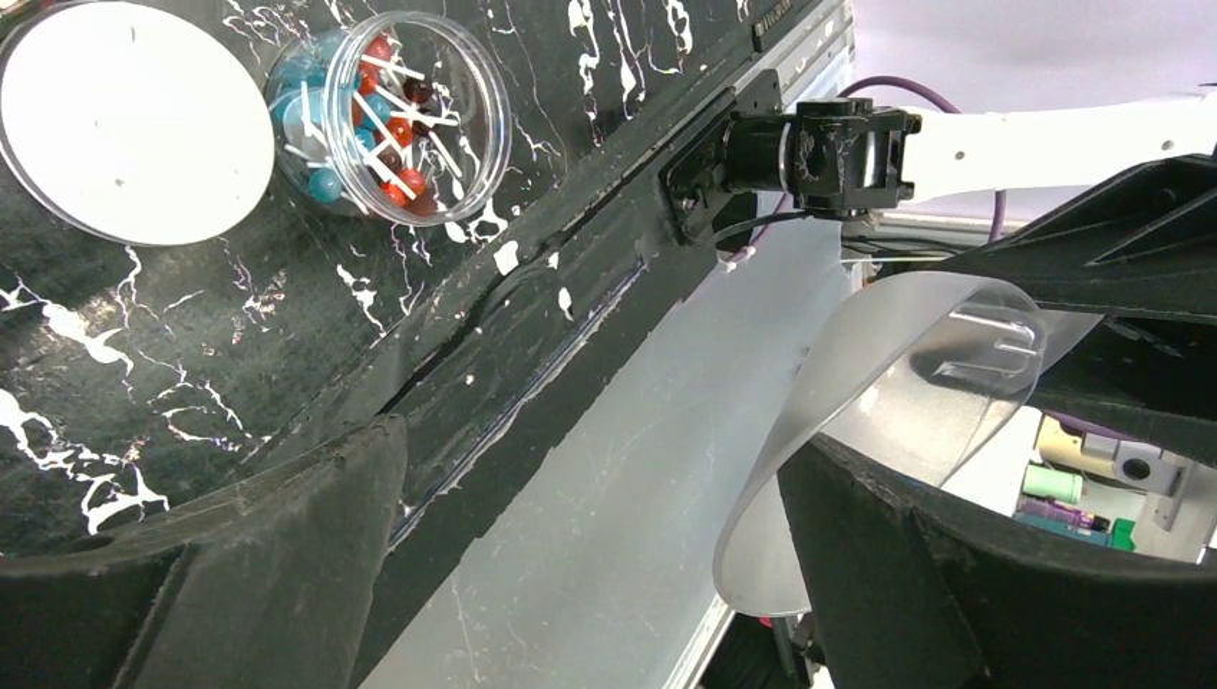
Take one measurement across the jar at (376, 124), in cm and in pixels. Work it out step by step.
Actual size ≈ 10.0 cm
Edge pixels: (277, 144), (507, 100)
Size in the image = √((507 - 277)² + (144 - 100)²) = 234 px
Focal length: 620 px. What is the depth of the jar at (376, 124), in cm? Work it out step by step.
Distance from the camera = focal length · actual size / size in the image = 620 · 10.0 / 234 = 26.5 cm
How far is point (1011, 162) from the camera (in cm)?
42.1
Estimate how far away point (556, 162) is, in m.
0.393
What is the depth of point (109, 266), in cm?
22.7
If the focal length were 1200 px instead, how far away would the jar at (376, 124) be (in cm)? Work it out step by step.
Distance from the camera = focal length · actual size / size in the image = 1200 · 10.0 / 234 = 51.3 cm
